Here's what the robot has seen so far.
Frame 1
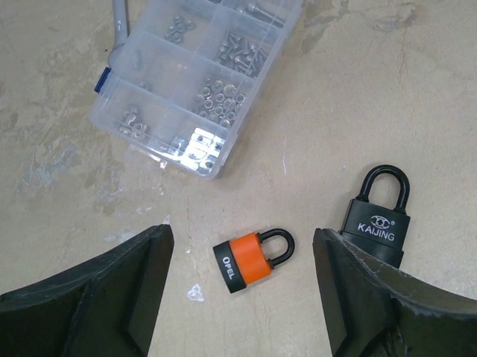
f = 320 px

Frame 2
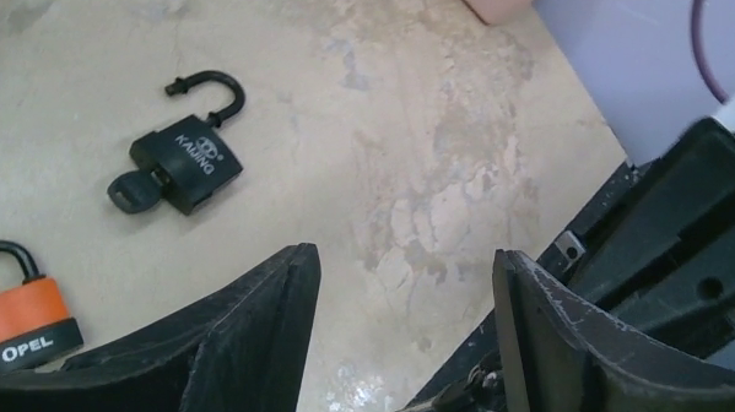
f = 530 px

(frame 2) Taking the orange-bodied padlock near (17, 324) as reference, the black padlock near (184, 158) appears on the right side in the photo.
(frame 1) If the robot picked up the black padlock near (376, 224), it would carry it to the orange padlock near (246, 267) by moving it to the left in the frame.
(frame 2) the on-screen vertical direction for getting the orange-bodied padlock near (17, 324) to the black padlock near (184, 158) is up
